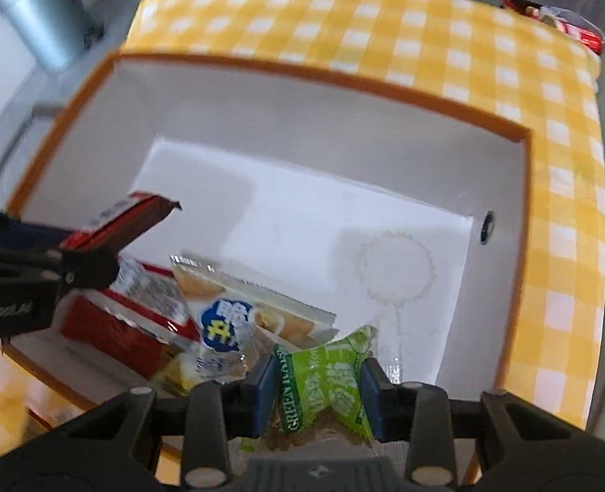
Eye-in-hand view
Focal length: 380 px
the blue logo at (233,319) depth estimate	20.8 centimetres.
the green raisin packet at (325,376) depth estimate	13.7 centimetres.
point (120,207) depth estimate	19.5 centimetres.
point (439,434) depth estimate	6.7 centimetres.
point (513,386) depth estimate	23.5 centimetres.
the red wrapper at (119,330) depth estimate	24.8 centimetres.
